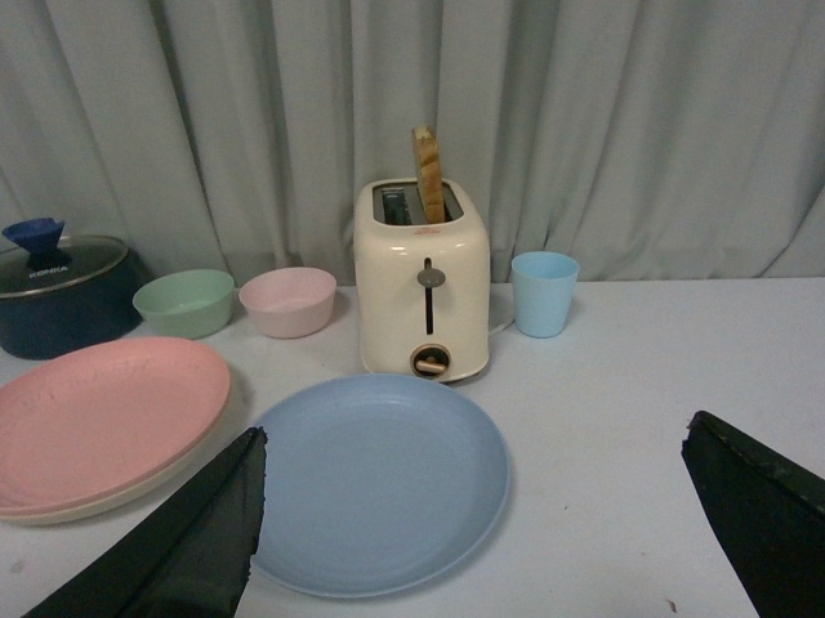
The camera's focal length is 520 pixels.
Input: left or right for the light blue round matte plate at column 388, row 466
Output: left
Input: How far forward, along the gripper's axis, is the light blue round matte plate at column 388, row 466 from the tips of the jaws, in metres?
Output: ~0.234 m
